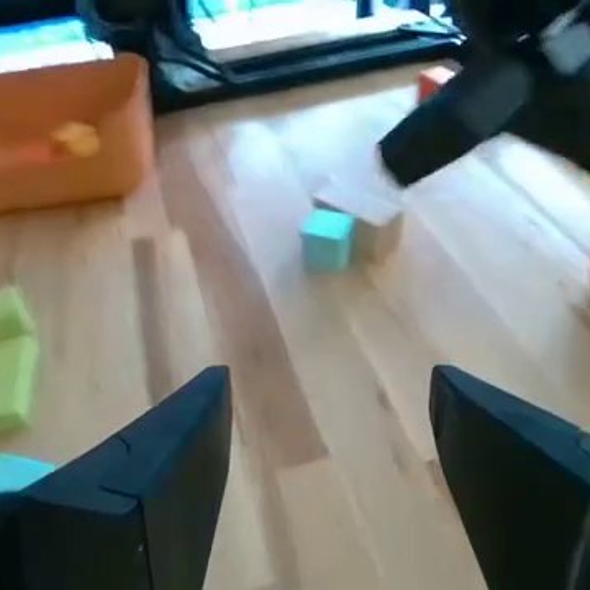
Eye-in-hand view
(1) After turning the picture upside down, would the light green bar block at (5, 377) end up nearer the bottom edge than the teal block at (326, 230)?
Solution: No.
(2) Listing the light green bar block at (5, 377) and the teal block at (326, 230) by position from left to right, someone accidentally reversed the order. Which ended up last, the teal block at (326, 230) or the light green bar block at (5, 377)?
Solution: The light green bar block.
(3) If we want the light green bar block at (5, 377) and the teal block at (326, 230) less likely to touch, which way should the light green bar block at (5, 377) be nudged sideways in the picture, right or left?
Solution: Left.
